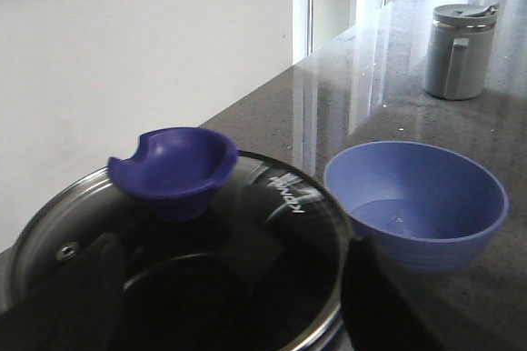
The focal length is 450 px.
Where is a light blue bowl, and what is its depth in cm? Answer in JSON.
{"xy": [429, 204], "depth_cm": 44.1}
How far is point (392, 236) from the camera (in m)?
0.336
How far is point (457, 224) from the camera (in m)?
0.418
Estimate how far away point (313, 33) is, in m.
1.709
